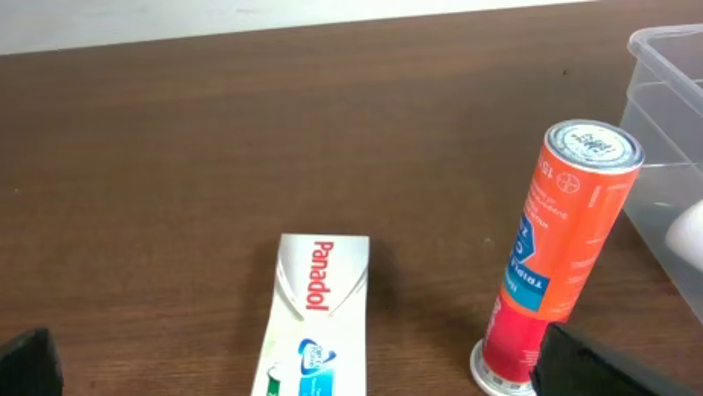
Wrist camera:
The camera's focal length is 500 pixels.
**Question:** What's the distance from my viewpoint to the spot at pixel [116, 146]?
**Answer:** 40.1 centimeters or so.

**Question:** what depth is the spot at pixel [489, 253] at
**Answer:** Approximately 30.7 centimeters.

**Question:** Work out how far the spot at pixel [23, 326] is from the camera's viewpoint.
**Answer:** I'd estimate 26.8 centimeters.

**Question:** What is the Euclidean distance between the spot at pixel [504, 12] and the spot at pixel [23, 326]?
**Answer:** About 56.0 centimeters.

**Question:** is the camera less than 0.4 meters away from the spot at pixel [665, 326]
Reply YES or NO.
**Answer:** YES

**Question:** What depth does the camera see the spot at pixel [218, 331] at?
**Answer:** The spot at pixel [218, 331] sits about 26.7 centimeters away.

